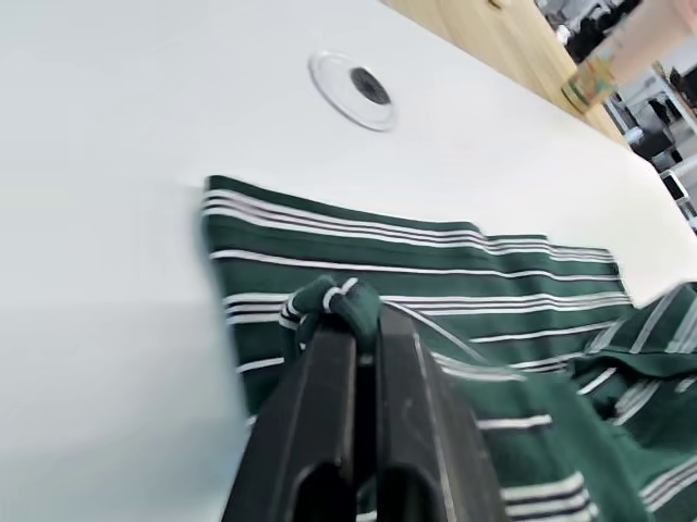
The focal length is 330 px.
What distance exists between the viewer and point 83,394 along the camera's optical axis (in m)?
0.088

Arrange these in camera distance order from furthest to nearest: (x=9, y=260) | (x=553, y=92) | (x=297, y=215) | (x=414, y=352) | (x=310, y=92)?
1. (x=553, y=92)
2. (x=310, y=92)
3. (x=297, y=215)
4. (x=9, y=260)
5. (x=414, y=352)

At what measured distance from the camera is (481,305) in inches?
7.13

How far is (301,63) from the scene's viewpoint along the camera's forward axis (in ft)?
0.659

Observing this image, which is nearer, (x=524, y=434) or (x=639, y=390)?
(x=524, y=434)

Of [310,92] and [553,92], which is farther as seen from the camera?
[553,92]

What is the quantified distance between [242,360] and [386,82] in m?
0.229

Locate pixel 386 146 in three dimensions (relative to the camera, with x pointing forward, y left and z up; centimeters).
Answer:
(21.2, -1.9, 8.8)

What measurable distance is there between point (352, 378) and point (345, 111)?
18.9cm

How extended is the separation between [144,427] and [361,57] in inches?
10.23

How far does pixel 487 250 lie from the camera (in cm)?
20.4

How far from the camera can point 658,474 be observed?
0.550 ft

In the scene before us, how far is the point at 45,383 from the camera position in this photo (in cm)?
8.5

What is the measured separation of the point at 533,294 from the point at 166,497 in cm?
20.7

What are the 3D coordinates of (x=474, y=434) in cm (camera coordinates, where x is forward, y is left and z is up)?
(5.9, -2.1, -2.7)

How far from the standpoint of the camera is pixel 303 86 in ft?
0.631

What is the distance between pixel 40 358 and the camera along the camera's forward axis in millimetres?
87

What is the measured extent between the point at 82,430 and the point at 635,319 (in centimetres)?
29.6

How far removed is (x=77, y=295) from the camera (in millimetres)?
97

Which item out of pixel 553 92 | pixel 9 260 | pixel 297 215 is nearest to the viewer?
pixel 9 260

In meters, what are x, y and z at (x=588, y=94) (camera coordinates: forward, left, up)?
(0.506, -0.358, 0.292)

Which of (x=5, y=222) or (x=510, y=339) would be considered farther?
(x=510, y=339)

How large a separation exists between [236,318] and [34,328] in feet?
0.171
